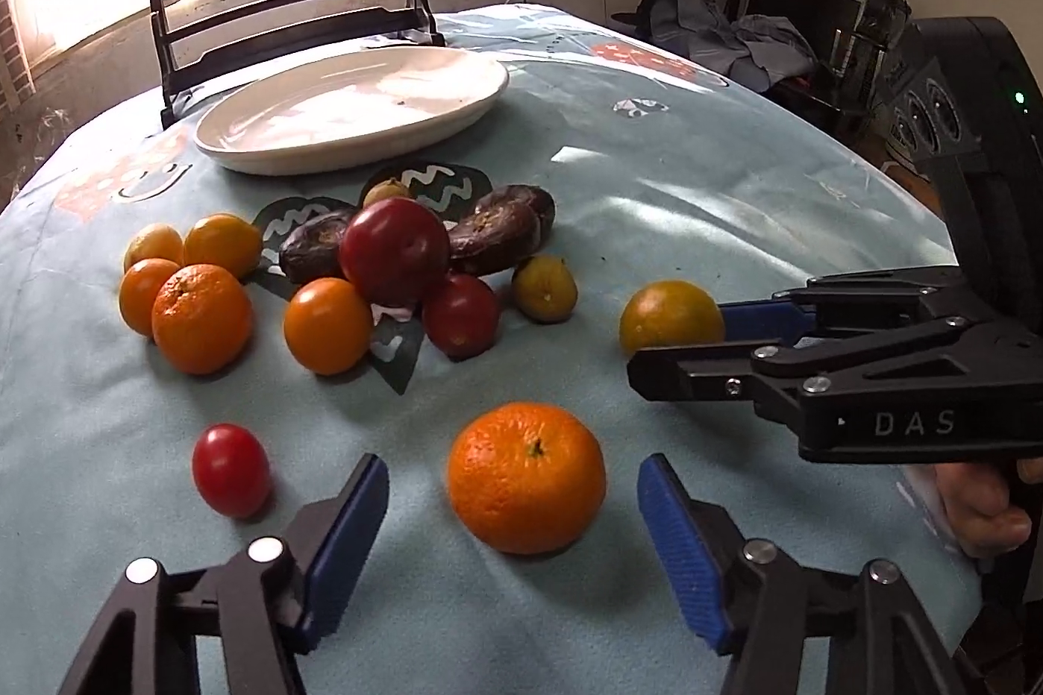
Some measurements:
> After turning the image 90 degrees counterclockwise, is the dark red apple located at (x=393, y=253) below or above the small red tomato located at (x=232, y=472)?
above
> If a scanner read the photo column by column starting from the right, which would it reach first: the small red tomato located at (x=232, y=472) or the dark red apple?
the dark red apple
